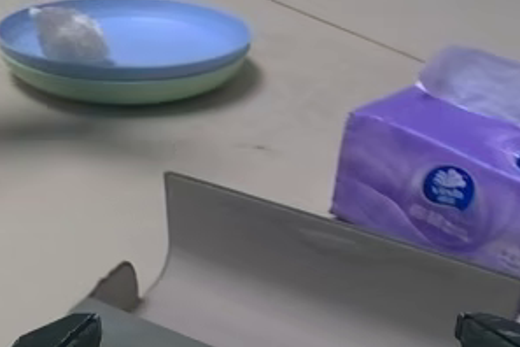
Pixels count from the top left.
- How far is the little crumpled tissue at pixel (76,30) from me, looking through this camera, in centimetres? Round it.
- Close to 47 centimetres.
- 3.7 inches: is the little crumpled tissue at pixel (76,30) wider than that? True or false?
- False
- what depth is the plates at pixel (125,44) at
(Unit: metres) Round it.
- Roughly 0.56 metres from the viewpoint.
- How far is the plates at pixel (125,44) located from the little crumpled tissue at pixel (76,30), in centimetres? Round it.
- Around 10 centimetres.
